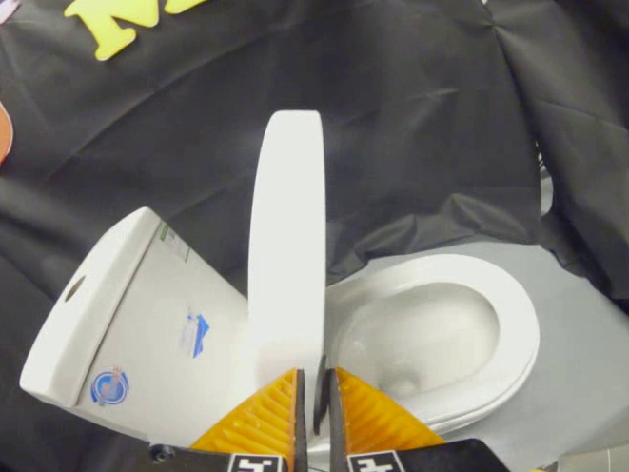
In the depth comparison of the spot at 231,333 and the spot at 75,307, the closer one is the spot at 75,307.
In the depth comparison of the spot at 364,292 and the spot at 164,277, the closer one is the spot at 164,277.
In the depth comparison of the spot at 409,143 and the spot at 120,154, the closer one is the spot at 120,154.
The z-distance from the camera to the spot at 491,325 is 43 centimetres.
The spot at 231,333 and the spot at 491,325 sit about 44 centimetres from each other.
